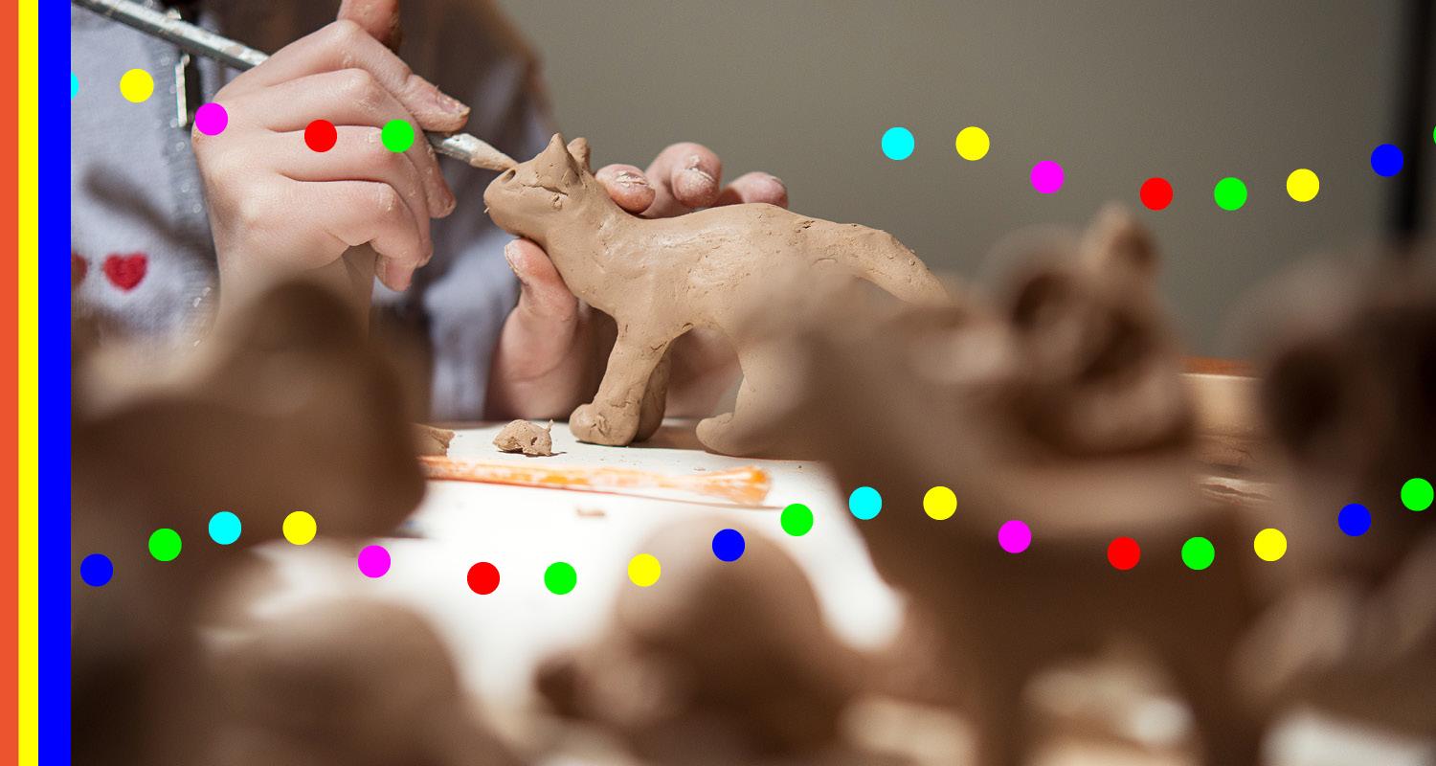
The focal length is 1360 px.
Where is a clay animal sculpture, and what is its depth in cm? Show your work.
Position in the image: (683, 281)
Edges: (493, 217), (945, 299)
Size in pixels = √((945 - 493)² + (299 - 217)²) = 459 px
Real size ≈ 14.0 cm
Depth = focal length × real size / size in pixels = 1360 × 14.0 / 459 = 41.5 cm
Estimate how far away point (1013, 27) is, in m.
0.293
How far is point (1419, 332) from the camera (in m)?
0.215
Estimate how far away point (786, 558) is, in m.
0.259
